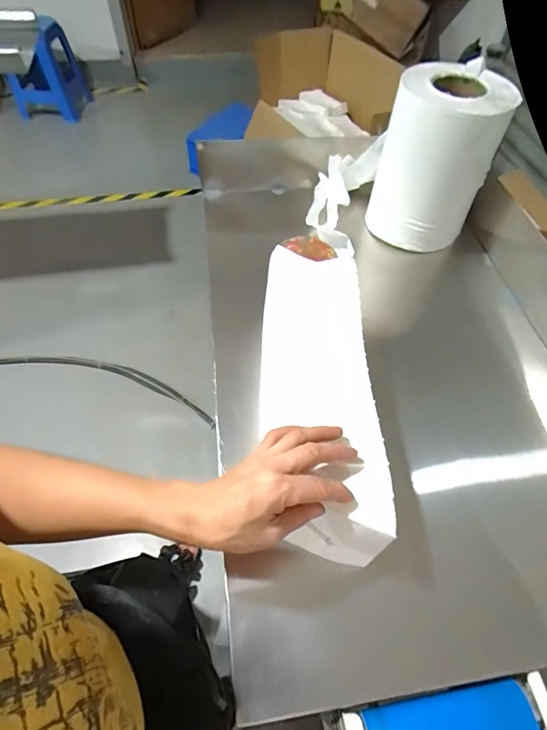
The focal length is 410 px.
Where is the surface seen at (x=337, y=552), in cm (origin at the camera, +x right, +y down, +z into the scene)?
(6.6, 19.2, 41.3)

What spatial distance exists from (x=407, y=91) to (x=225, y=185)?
356 millimetres

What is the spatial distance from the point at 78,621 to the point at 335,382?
30.9 cm

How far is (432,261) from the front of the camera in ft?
2.46

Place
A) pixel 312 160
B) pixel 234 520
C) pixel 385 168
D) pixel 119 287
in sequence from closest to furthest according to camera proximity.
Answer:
pixel 234 520
pixel 385 168
pixel 312 160
pixel 119 287

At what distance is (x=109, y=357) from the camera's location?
1913 mm

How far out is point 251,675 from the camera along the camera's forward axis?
1.239 ft

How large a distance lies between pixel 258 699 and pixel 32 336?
73.36 inches

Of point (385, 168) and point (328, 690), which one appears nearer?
point (328, 690)

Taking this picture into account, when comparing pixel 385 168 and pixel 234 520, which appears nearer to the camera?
pixel 234 520

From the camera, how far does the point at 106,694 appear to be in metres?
0.23

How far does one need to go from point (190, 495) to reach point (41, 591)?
11.9 centimetres

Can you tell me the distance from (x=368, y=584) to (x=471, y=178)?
576 millimetres

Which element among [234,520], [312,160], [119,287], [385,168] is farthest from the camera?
[119,287]

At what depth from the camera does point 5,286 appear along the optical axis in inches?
70.23

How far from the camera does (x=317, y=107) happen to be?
6.479 feet

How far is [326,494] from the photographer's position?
0.32m

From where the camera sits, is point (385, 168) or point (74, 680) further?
point (385, 168)

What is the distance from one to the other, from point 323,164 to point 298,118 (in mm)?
1569

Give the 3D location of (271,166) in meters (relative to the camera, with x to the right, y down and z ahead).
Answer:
(-0.003, -0.382, 0.785)

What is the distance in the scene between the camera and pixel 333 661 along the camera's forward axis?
1.283 ft

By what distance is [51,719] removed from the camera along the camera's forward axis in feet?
0.64

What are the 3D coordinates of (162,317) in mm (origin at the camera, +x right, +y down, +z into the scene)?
(-517, -221, 1904)
